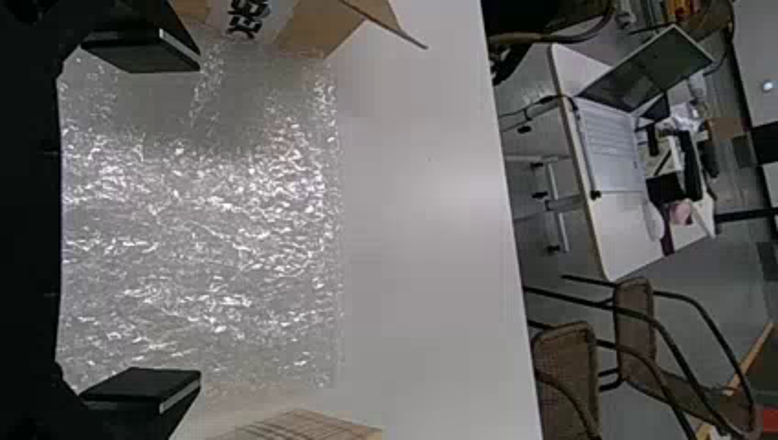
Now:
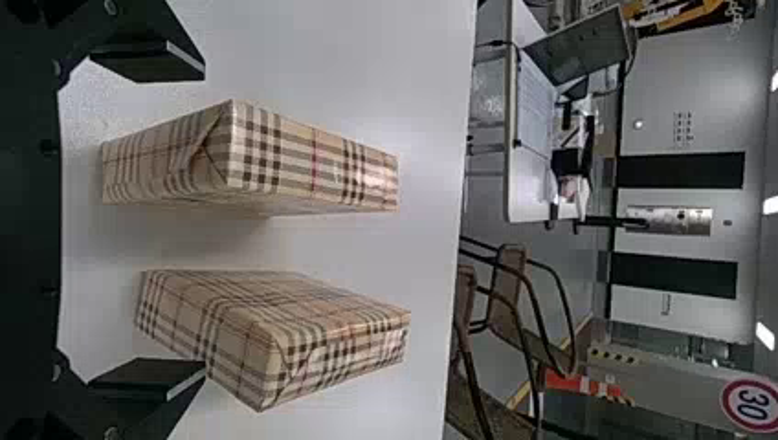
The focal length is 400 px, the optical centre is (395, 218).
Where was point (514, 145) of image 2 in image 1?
[593, 197]
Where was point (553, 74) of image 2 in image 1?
[623, 100]
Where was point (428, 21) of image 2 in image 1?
[441, 162]
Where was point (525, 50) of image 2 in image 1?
[581, 96]
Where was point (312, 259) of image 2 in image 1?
out of view
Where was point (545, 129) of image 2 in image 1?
[630, 161]
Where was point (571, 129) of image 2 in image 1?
[662, 153]
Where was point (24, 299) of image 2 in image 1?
on the gripper
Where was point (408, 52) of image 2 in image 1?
[424, 205]
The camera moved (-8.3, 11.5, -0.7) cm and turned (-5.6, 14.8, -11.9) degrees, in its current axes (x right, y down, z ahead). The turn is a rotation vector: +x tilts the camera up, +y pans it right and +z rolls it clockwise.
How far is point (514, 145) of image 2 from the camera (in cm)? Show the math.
In image 1: (593, 197)
Lens distortion: small
With the camera's turn undone = (593, 197) rotated by (5.6, -14.8, 11.9) degrees = (482, 189)
Disparity in y = 189 - 145 = 44 px
Pixels from centre = 189 - 218 = -29 px
Depth = (focal length * move down - pixels from centre * move ahead) / disparity = (400 * 11.5 - (-29) * (-0.7)) / 44 = (4600 - 20.3) / 44 = 4579.7 / 44 = 104.1 cm
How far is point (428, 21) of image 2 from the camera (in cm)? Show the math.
In image 1: (441, 162)
Lens distortion: small
With the camera's turn undone = (441, 162) rotated by (5.6, -14.8, 11.9) degrees = (353, 122)
Disparity in y = 122 - 21 = 101 px
Pixels from centre = 122 - 218 = -96 px
Depth = (focal length * move down - pixels from centre * move ahead) / disparity = (400 * 11.5 - (-96) * (-0.7)) / 101 = (4600 - 67.2) / 101 = 4532.8 / 101 = 44.9 cm
